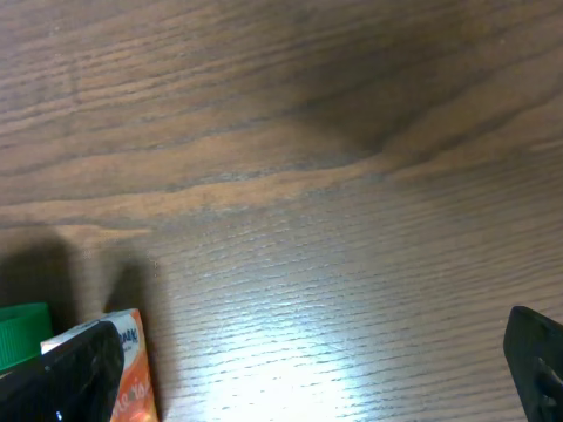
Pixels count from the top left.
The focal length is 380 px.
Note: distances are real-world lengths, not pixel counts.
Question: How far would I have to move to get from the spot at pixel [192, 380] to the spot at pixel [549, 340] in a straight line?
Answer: 198 millimetres

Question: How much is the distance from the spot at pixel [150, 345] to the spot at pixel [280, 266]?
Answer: 91 millimetres

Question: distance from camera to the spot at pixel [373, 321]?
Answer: 208 millimetres

